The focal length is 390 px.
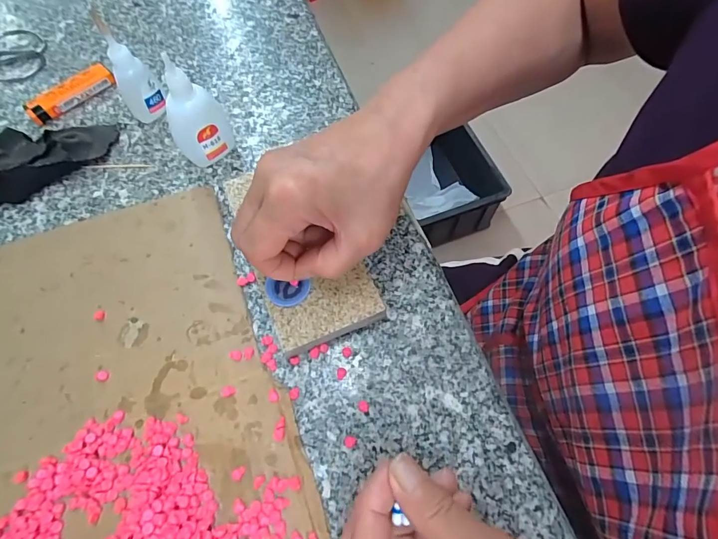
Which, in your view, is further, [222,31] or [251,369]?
[222,31]

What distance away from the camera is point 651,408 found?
167 mm

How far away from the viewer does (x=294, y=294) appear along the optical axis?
268 millimetres

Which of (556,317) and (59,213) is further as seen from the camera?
(59,213)

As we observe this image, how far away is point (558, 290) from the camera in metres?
0.219

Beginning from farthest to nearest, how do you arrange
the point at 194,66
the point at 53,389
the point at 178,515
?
the point at 194,66 > the point at 53,389 > the point at 178,515

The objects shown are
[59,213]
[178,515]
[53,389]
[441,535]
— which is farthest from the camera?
[59,213]

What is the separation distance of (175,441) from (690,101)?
0.345 meters

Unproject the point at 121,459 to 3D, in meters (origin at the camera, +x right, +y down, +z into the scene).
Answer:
(-0.144, 0.115, 0.239)

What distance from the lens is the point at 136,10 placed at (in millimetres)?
436

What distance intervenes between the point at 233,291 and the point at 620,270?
9.32 inches

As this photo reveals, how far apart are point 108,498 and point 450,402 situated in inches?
8.33

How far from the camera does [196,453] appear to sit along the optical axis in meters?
0.240

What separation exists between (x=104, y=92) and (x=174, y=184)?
0.138m

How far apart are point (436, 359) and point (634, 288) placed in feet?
0.417

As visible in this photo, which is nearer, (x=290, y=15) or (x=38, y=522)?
(x=38, y=522)

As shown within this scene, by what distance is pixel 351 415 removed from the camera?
252mm

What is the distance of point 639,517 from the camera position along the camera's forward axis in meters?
0.161

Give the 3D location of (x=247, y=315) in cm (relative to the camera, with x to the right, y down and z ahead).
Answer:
(-7.9, 3.2, 28.0)

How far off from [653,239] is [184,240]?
29.2 centimetres

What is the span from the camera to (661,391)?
0.163m

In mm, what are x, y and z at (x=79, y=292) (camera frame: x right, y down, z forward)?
(-204, 17, 287)

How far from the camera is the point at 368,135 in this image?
218 millimetres
